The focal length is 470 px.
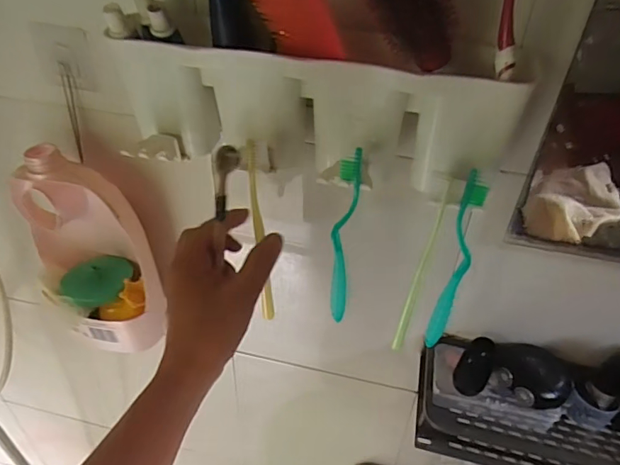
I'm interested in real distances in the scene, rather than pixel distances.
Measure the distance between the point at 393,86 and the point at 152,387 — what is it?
0.880ft

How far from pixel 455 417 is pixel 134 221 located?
39.0 cm

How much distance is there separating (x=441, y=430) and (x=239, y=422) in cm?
110.6

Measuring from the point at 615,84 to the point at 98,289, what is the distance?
1.59 meters

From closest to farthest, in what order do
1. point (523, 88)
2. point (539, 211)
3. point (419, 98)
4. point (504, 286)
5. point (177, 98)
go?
point (523, 88) → point (419, 98) → point (177, 98) → point (504, 286) → point (539, 211)

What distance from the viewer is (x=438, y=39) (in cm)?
29.5

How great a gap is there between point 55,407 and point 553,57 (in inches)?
43.48

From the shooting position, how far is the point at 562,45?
1.084ft

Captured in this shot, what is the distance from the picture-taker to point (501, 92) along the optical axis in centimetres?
30.4

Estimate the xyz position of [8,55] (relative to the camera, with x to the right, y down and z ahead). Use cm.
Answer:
(-28.0, -16.4, 44.0)

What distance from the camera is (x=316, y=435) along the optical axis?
1.38 metres

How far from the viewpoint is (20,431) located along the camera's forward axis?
3.193 feet

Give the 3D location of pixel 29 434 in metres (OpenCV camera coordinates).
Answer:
(-0.581, 0.418, 0.983)

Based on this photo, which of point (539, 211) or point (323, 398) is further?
point (323, 398)

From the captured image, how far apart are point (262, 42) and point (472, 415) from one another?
417 mm

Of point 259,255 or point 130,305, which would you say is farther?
point 130,305

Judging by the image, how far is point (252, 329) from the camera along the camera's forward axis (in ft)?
2.19

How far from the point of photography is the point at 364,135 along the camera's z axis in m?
0.36

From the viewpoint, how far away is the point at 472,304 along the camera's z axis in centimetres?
50.7

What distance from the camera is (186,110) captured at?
0.38 meters

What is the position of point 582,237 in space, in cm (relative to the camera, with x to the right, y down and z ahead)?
(40.5, 0.7, 70.7)

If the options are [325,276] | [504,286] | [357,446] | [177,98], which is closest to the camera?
[177,98]
